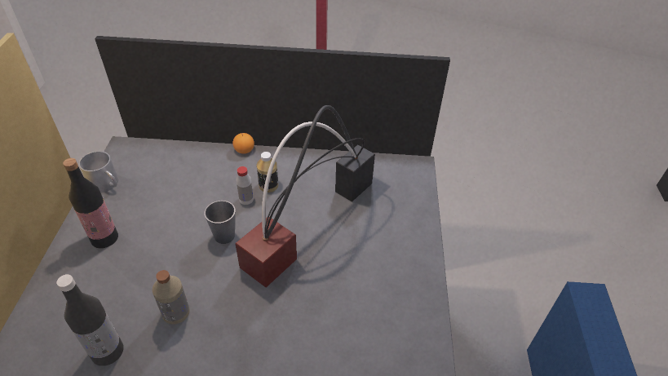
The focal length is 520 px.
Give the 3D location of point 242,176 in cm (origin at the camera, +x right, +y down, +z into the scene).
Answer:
(-27.2, -3.4, 156.0)

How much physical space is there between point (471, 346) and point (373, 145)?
1.035 meters

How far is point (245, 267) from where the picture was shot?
1432mm

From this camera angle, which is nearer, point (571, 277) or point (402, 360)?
point (402, 360)

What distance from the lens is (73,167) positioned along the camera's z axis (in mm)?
1317

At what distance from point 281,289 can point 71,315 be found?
0.514 metres

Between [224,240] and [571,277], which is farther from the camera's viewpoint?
[571,277]

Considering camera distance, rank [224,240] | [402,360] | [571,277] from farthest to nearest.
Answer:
1. [571,277]
2. [224,240]
3. [402,360]

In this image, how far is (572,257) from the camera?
104.30 inches

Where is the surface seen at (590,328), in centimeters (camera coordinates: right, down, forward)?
(88.0, 48.1, 176.9)

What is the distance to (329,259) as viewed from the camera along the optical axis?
4.900 feet

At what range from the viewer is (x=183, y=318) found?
134.4cm

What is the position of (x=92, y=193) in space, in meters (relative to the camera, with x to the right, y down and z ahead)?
(-0.634, 0.015, 1.382)

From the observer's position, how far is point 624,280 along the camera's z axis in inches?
100.51

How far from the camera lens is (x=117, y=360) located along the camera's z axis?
1.272m

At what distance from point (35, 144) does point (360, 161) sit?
1.079 m

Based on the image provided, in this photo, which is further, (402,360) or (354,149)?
(354,149)

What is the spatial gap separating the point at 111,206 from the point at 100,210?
0.203 meters

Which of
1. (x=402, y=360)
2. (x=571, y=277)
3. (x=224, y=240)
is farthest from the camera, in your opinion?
(x=571, y=277)

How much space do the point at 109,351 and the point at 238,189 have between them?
22.60 inches

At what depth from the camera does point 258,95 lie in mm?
1821

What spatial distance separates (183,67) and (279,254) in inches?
30.60

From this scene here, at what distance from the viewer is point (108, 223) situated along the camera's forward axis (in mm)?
1472
